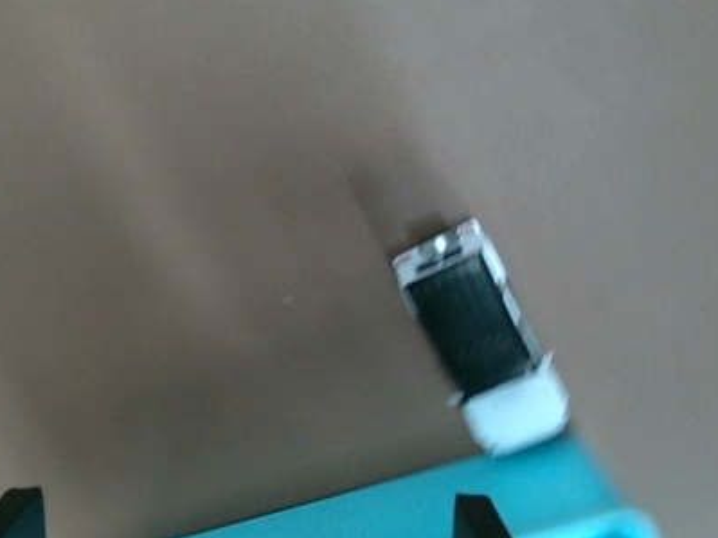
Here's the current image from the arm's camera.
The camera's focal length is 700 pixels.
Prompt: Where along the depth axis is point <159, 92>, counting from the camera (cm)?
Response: 38 cm.

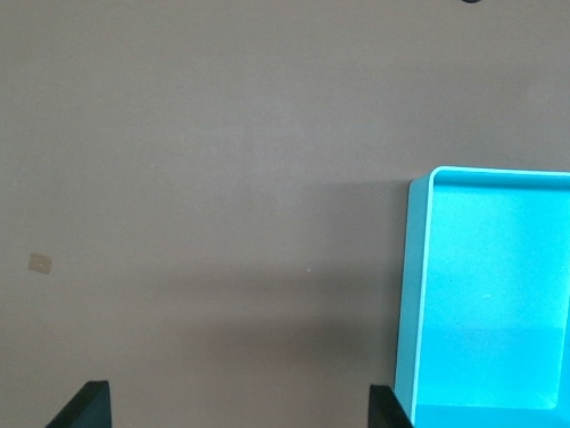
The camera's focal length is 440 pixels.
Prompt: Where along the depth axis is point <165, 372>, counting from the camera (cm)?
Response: 58 cm.

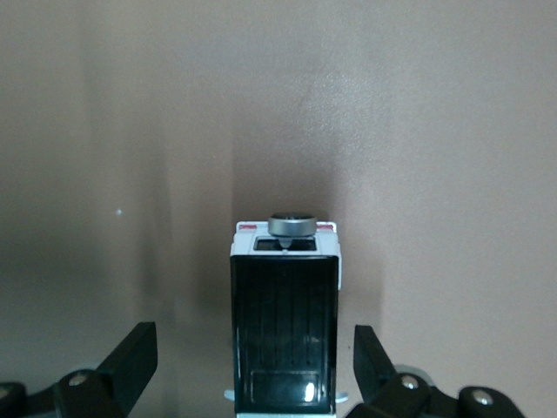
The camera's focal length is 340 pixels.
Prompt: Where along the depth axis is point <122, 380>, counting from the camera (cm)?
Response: 12 cm.

